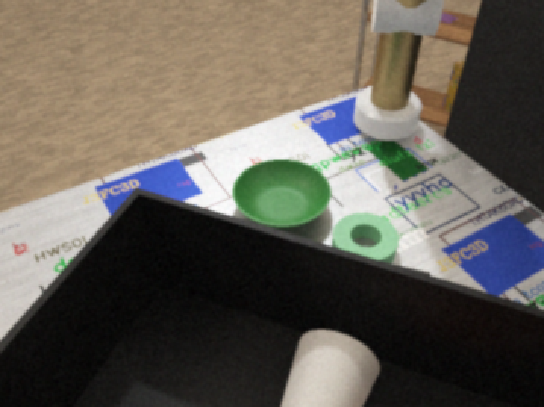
Point 275,212 closer than the cup at pixel 325,395?
A) No
B) Yes
A

Camera distance of point 340,235?
A) 115 centimetres
B) 26 centimetres
C) 54 centimetres
C

What's the depth to point 91,126?
A) 343 centimetres
B) 207 centimetres
B

